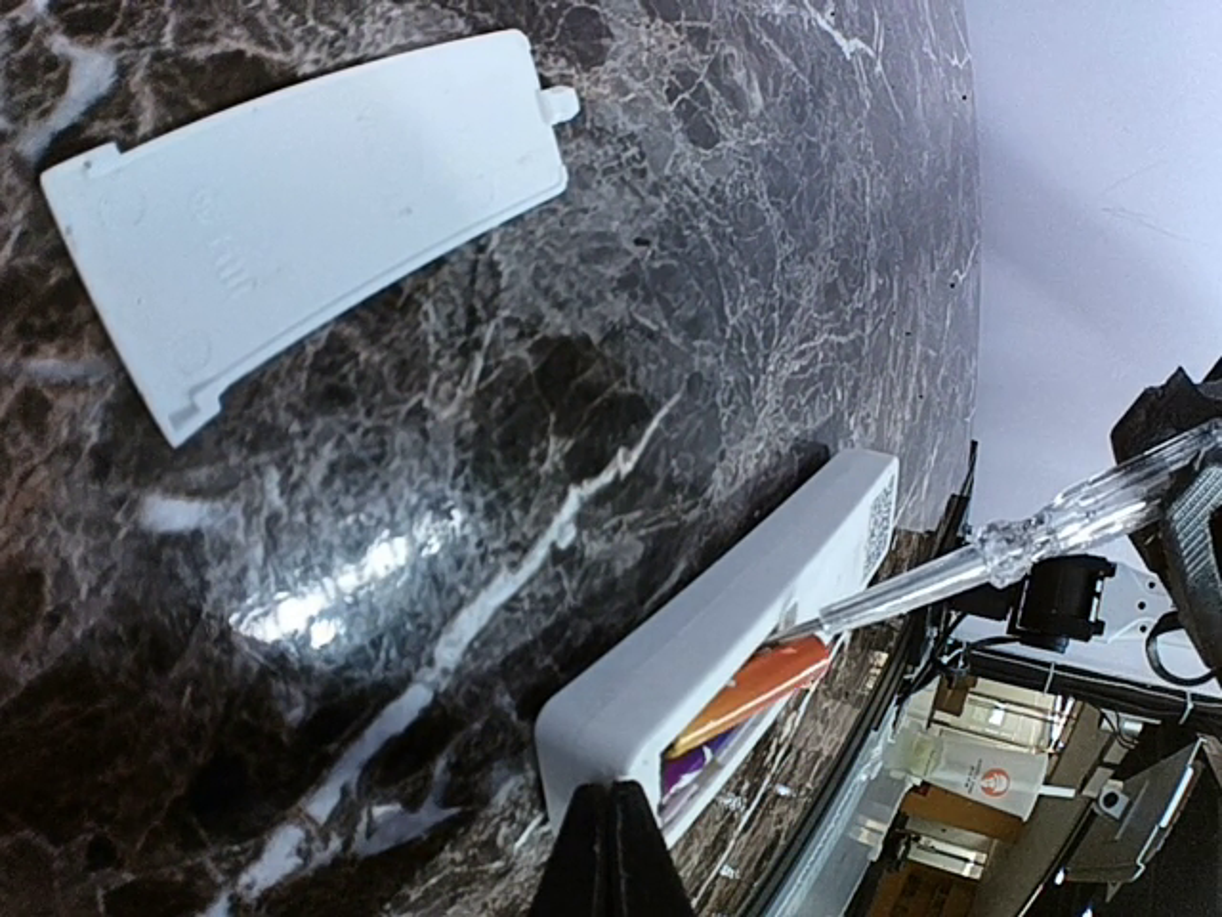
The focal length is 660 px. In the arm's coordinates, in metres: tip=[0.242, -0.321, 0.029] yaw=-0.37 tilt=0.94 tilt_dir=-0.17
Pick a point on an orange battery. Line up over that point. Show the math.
Orange battery: at (774, 673)
Spot straight below the gripper: (529, 767)
Error right in the picture ≈ 0.040 m
Error up in the picture ≈ 0.007 m
Picture right, in the arm's axes = (cos(yaw), sin(yaw)) = (cos(-0.37), sin(-0.37)) = (0.932, -0.362)
Picture up, in the arm's axes = (-sin(yaw), cos(yaw)) = (0.362, 0.932)
Move = error right × picture right + error up × picture up = 0.040 × (0.932, -0.362) + 0.007 × (0.362, 0.932) = (0.040, -0.008) m
Goal = tip + move = (0.242, -0.321) + (0.040, -0.008) = (0.282, -0.329) m
Distance to move = √(0.040² + (-0.008)²) = 0.041 m
Lined up already (within 0.02 m)? 0.041 ≥ 0.02, so no
